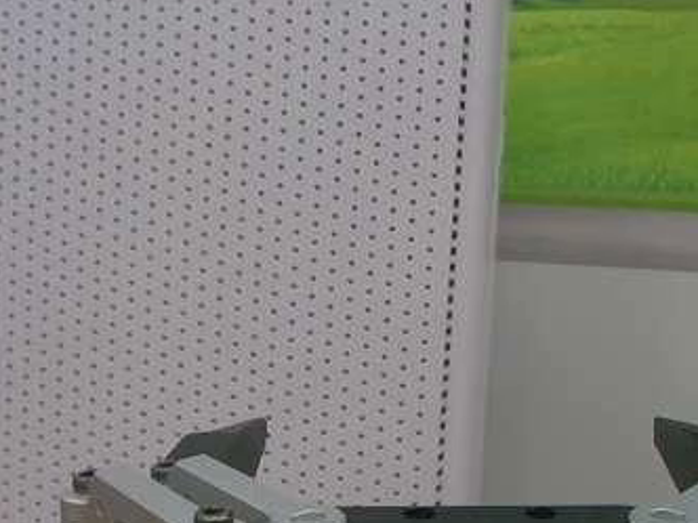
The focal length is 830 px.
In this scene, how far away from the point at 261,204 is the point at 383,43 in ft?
0.580

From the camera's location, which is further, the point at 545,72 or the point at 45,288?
the point at 545,72

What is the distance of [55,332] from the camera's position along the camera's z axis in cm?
80.0

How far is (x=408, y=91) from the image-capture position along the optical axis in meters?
0.705

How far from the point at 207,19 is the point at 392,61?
0.171m

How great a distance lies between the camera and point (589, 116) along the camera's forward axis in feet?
3.816

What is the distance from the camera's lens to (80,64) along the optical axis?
77.5 centimetres

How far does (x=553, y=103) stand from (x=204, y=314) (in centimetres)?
65.0

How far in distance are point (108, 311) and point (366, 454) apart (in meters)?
0.271

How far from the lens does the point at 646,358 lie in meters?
1.167

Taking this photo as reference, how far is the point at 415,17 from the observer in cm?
69.9

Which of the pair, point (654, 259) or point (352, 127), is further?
point (654, 259)

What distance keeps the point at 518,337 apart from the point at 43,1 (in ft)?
2.514

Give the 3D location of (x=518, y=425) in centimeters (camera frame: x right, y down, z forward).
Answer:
(25.2, 24.3, 122.1)

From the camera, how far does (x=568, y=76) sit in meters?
1.167

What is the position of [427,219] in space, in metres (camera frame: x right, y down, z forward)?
(0.068, -0.036, 0.711)

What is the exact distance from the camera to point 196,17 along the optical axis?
745mm

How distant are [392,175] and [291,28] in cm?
15.6

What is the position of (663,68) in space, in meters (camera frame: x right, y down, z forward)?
(0.444, -0.273, 1.135)

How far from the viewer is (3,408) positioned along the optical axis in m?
0.819

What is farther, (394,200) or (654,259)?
(654,259)
